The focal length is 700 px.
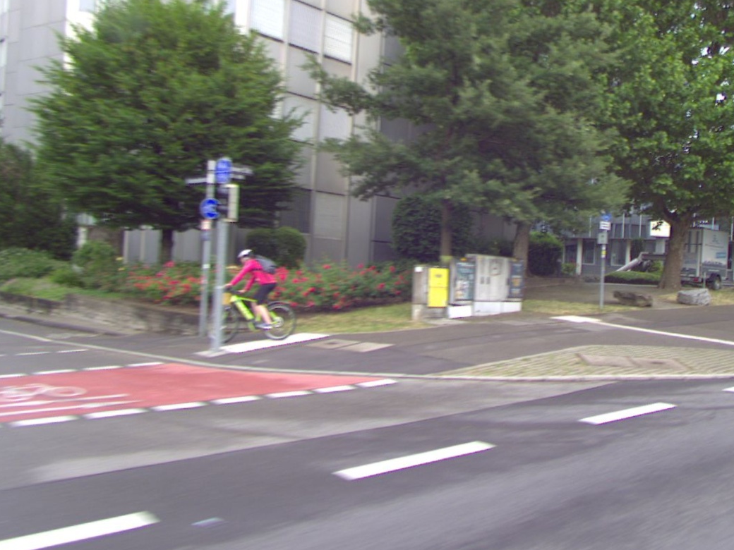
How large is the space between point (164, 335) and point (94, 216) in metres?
4.81

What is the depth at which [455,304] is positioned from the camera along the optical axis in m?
16.3

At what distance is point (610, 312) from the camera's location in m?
17.8

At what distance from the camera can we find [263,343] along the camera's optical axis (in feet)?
43.3

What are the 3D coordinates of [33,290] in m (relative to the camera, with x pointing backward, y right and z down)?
(-24.29, -10.96, 0.48)

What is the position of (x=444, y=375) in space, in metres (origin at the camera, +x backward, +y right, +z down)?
(-9.84, 1.10, 1.37)

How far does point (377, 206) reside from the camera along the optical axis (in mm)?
26795

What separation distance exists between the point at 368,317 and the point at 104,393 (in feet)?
26.5

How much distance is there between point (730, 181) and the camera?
77.0 ft

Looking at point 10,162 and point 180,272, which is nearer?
point 180,272

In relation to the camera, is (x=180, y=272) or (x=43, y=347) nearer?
(x=43, y=347)

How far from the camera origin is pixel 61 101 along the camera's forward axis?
17792mm

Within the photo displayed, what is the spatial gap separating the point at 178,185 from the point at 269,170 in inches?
91.9

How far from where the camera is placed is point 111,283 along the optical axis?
20.7m

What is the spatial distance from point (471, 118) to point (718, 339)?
22.1 ft

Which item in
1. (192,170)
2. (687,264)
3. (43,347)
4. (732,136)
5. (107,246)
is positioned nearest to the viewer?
(43,347)

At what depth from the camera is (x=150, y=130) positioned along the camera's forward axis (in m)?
17.6

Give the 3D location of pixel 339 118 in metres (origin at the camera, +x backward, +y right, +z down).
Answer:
(-27.30, -0.99, -5.86)

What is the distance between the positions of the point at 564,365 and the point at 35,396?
23.2ft

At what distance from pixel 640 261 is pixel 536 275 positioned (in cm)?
1529

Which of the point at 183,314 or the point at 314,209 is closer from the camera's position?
the point at 183,314

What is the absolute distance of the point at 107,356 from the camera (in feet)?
41.8

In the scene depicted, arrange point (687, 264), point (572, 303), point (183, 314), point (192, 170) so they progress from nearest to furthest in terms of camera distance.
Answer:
1. point (183, 314)
2. point (192, 170)
3. point (572, 303)
4. point (687, 264)
